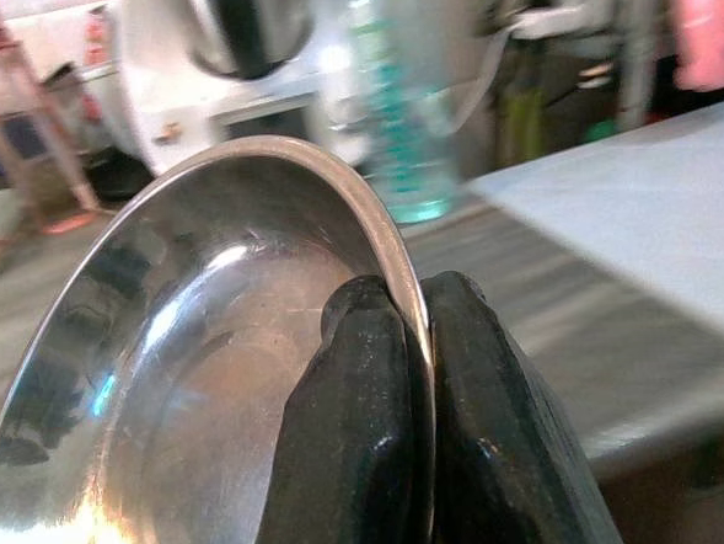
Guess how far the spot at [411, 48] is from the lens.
36.1 centimeters
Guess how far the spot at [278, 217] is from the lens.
14.9 centimeters
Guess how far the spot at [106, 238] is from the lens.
16.7 centimeters
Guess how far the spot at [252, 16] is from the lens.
51.1 centimeters
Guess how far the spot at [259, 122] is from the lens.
53.2 centimeters
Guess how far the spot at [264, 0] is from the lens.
51.2 centimeters
